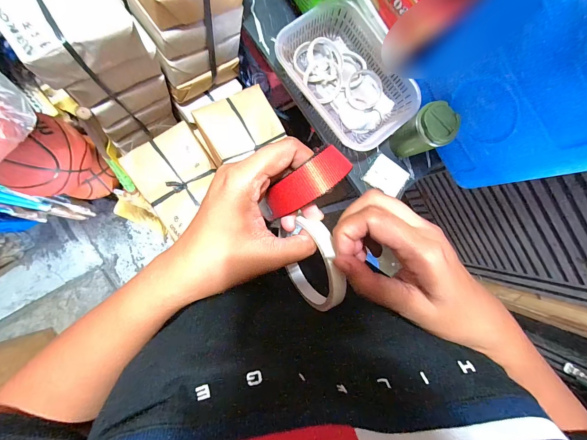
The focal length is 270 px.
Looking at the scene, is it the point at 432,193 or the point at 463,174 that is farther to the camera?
the point at 432,193

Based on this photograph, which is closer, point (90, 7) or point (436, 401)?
point (436, 401)

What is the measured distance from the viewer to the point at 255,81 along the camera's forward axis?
40.09 inches

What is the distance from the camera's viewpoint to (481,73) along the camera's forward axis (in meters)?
0.452

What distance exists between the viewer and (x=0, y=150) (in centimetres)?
58.5

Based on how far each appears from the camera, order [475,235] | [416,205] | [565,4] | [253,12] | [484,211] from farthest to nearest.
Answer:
[416,205] → [475,235] → [484,211] → [253,12] → [565,4]

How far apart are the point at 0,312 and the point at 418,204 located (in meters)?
1.879

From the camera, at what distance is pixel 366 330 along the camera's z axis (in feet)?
0.682

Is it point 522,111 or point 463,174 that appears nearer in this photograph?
point 522,111

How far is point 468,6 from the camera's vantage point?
0.429m

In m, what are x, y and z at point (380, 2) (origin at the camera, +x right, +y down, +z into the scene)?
(0.172, -0.434, 0.527)

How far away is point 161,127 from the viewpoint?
0.767m

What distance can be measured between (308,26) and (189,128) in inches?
14.51

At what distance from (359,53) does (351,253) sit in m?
0.612

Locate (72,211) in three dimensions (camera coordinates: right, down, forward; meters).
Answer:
(-0.884, -0.037, 1.106)

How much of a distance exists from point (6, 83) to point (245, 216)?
27.39 inches

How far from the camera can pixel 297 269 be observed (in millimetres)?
273

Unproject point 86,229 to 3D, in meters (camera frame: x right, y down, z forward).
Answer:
(-0.898, 0.038, 1.202)

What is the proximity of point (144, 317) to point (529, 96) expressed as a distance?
568 millimetres

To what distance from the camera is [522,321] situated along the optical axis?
0.909m

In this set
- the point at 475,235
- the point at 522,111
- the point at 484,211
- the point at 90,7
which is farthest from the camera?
the point at 475,235

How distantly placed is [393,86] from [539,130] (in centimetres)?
30.0

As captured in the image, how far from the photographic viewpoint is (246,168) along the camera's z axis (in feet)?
0.556
